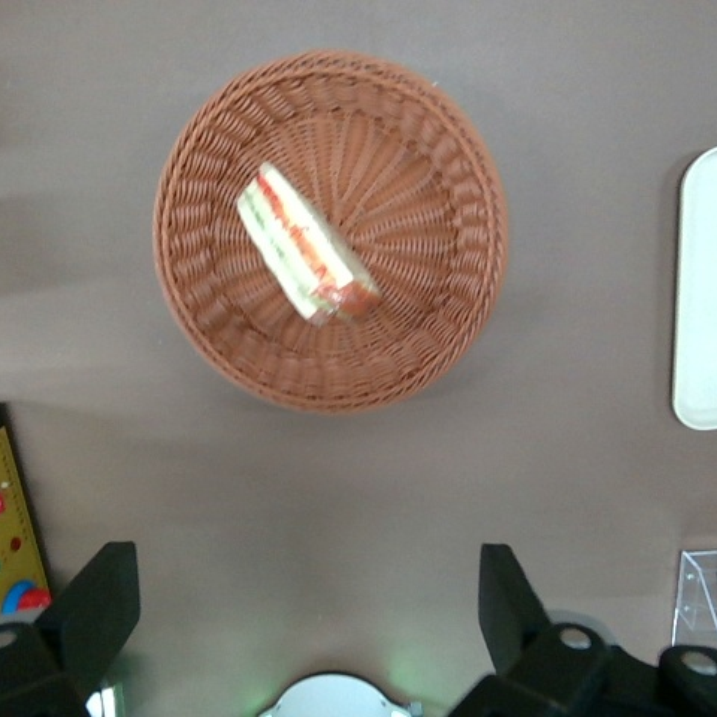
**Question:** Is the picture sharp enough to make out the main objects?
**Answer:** Yes, the main objects are clear enough to make out.

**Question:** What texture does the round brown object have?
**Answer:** A woven wicker texture

**Question:** Relative move from jaws to the sandwich located at column 305, row 247, in cm?
**Answer:** Go 2.4 cm left, 9.5 cm up and 28.7 cm forward.

**Question:** To get the tool pointing straight at the basket located at column 450, row 320, which way do I go and by how much, in cm?
**Answer:** Slide 9.6 cm right and 3.4 cm up.

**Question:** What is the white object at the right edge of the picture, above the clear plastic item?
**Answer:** A white, flat object with rounded corners

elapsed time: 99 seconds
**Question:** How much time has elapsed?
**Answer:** 99 seconds have elapsed.

